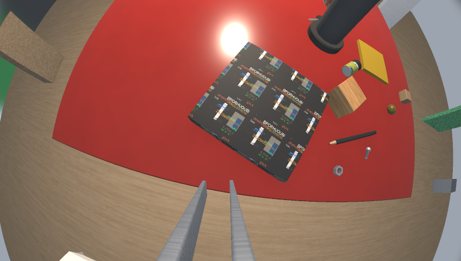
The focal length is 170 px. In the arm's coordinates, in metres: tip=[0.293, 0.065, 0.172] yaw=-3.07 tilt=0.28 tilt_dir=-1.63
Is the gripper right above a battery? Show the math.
Battery: pixel (351, 68)
Going straight down, the gripper lands at: (219, 176)
Gap right in the picture ~ 0.267 m
Gap up in the picture ~ 0.190 m
Picture right, in the arm's axes = (cos(yaw), sin(yaw)) = (cos(-3.07), sin(-3.07)) = (-0.997, -0.072)
Picture up, in the arm's axes = (-sin(yaw), cos(yaw)) = (0.072, -0.997)
Move = gap right * picture right + gap up * picture up = 0.267 * (-0.997, -0.072) + 0.190 * (0.072, -0.997) = (-0.253, -0.209) m
Goal = tip + move = (0.293, 0.065) + (-0.253, -0.209) = (0.040, -0.144) m
Length of the move = sqrt((-0.253)**2 + (-0.209)**2) = 0.328 m
Lined up (within 0.02 m)? 0.328 >= 0.02, so no
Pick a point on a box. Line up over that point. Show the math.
Box: pixel (262, 111)
Going straight down, the gripper lands at: (219, 176)
Gap right in the picture ~ 0.062 m
Gap up in the picture ~ 0.092 m
Picture right, in the arm's axes = (cos(yaw), sin(yaw)) = (cos(-3.07), sin(-3.07)) = (-0.997, -0.072)
Picture up, in the arm's axes = (-sin(yaw), cos(yaw)) = (0.072, -0.997)
Move = gap right * picture right + gap up * picture up = 0.062 * (-0.997, -0.072) + 0.092 * (0.072, -0.997) = (-0.055, -0.096) m
Goal = tip + move = (0.293, 0.065) + (-0.055, -0.096) = (0.238, -0.031) m
Length of the move = sqrt((-0.055)**2 + (-0.096)**2) = 0.111 m
Already lined up (within 0.02 m)? 0.111 >= 0.02, so no
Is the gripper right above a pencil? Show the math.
Pencil: pixel (353, 137)
Going straight down, the gripper lands at: (219, 176)
Gap right in the picture ~ 0.247 m
Gap up in the picture ~ 0.050 m
Picture right, in the arm's axes = (cos(yaw), sin(yaw)) = (cos(-3.07), sin(-3.07)) = (-0.997, -0.072)
Picture up, in the arm's axes = (-sin(yaw), cos(yaw)) = (0.072, -0.997)
Move = gap right * picture right + gap up * picture up = 0.247 * (-0.997, -0.072) + 0.050 * (0.072, -0.997) = (-0.243, -0.068) m
Goal = tip + move = (0.293, 0.065) + (-0.243, -0.068) = (0.050, -0.003) m
Length of the move = sqrt((-0.243)**2 + (-0.068)**2) = 0.252 m
Lined up (within 0.02 m)? 0.252 >= 0.02, so no
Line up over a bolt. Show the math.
Bolt: pixel (367, 152)
Going straight down, the gripper lands at: (219, 176)
Gap right in the picture ~ 0.289 m
Gap up in the picture ~ 0.019 m
Picture right, in the arm's axes = (cos(yaw), sin(yaw)) = (cos(-3.07), sin(-3.07)) = (-0.997, -0.072)
Picture up, in the arm's axes = (-sin(yaw), cos(yaw)) = (0.072, -0.997)
Move = gap right * picture right + gap up * picture up = 0.289 * (-0.997, -0.072) + 0.019 * (0.072, -0.997) = (-0.287, -0.040) m
Goal = tip + move = (0.293, 0.065) + (-0.287, -0.040) = (0.006, 0.025) m
Length of the move = sqrt((-0.287)**2 + (-0.040)**2) = 0.290 m
Already lined up (within 0.02 m)? 0.290 >= 0.02, so no
